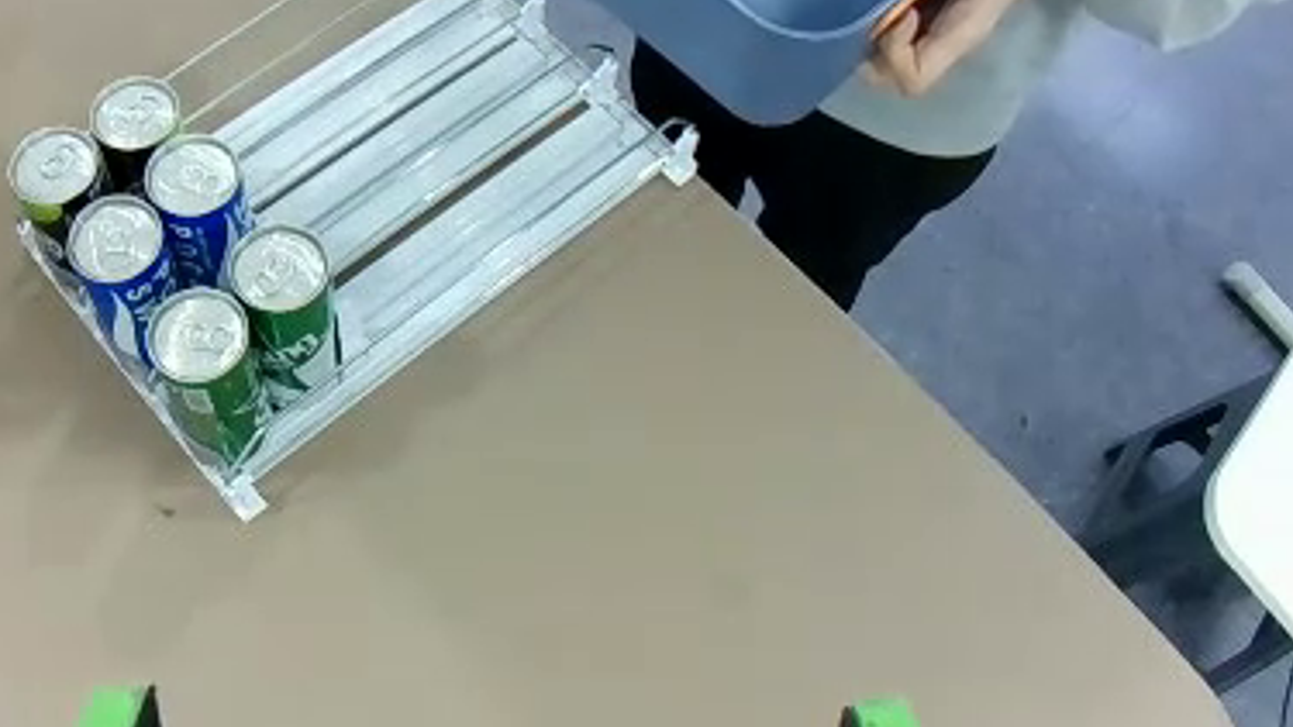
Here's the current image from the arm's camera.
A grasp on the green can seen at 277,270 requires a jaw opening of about 4.2 cm.
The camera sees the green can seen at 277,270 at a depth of 62.3 cm.
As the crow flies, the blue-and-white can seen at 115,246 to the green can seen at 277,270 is 8.7 cm.
